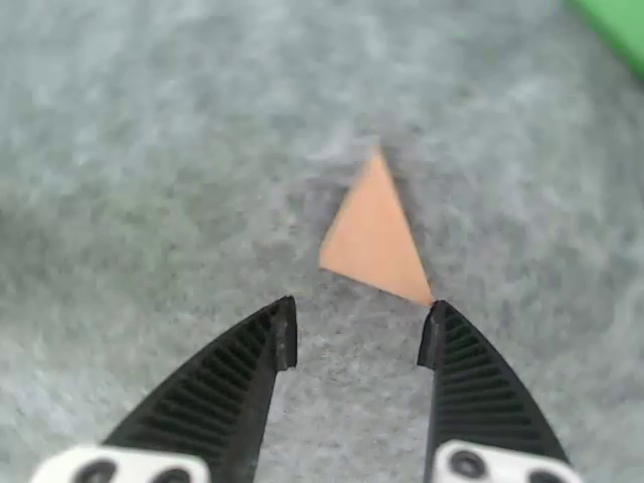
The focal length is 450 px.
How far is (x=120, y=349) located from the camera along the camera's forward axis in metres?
0.149

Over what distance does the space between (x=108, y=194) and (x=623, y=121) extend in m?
0.136

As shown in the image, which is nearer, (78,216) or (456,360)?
(456,360)

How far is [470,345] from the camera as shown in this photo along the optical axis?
0.107 meters

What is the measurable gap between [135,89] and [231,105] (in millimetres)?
25

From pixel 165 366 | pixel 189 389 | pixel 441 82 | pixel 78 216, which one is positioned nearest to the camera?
pixel 189 389

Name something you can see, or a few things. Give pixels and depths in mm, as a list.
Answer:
- small pale orange triangle (374, 236): 125 mm

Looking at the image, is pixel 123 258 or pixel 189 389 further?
pixel 123 258

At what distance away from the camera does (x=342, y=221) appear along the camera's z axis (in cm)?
12.5

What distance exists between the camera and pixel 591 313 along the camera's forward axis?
0.437 feet

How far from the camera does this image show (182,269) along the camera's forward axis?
0.136m

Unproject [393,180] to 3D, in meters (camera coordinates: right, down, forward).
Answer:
(0.017, -0.016, 0.121)

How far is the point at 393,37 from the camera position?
107 mm

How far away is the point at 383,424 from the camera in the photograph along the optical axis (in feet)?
0.515

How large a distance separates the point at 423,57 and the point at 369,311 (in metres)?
0.072

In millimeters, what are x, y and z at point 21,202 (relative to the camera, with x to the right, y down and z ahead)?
(-88, -11, 129)

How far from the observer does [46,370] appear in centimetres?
15.5

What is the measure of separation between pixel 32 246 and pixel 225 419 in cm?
9.0
